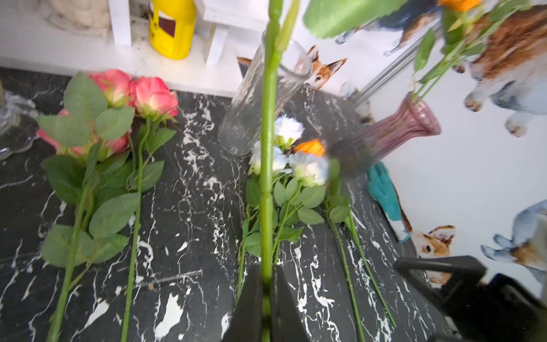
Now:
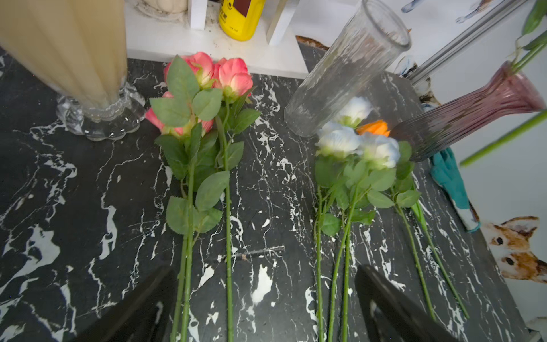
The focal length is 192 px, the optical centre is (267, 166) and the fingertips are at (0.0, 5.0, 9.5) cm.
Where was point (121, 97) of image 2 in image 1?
[4, 113]
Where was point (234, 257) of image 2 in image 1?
[138, 287]
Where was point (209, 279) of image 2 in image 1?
[100, 316]
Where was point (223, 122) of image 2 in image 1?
[140, 141]
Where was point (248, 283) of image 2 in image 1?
[152, 316]
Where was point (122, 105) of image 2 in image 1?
[6, 122]
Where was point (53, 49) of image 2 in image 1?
out of view
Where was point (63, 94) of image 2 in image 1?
out of view
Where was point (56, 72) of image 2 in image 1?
out of view
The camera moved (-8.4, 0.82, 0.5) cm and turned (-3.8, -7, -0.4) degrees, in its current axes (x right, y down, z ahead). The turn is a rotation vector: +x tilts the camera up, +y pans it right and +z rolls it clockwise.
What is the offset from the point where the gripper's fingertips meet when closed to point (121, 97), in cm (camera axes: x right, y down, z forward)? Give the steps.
Same point in image 1: (4, 113)
Lens distortion: small
Corrected for the turn = (4, 113) rotated by (3.8, 7, 0.4) degrees = (58, 106)
Shift in x = 58 - 121 = -63 px
Pixels from centre = 58 - 267 = -209 px
Depth = (focal length * move right - pixels from centre * move ahead) / shift = (192 * (-8.4) - (-209) * 0.5) / (-63) = (-1612.8 - (-104.5)) / (-63) = -1508.3 / (-63) = 23.9 cm
Right of the camera ~ -18.3 cm
Down from the camera ~ -8.2 cm
Offset = (right, down, depth) - fingertips = (-18.3, -8.2, 23.9) - (0.0, 5.0, 9.5) = (-18.3, -13.2, 14.4) cm
Between the fingers? no
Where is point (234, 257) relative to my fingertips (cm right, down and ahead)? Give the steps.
Same point in image 1: (138, 287)
Lens distortion: small
Corrected for the turn = (138, 287) rotated by (3.8, 7, 0.4) degrees = (173, 262)
Shift in x = 173 - 234 = -61 px
Pixels from centre = 173 - 267 = -94 px
Depth = (focal length * move right - pixels from centre * move ahead) / shift = (192 * (-8.4) - (-94) * 0.5) / (-61) = (-1612.8 - (-47)) / (-61) = -1565.8 / (-61) = 25.7 cm
Right of the camera ~ -4.4 cm
Down from the camera ~ 11.3 cm
Offset = (right, down, depth) - fingertips = (-4.4, 11.3, 25.7) - (0.0, 5.0, 9.5) = (-4.4, 6.3, 16.2) cm
Between the fingers? no
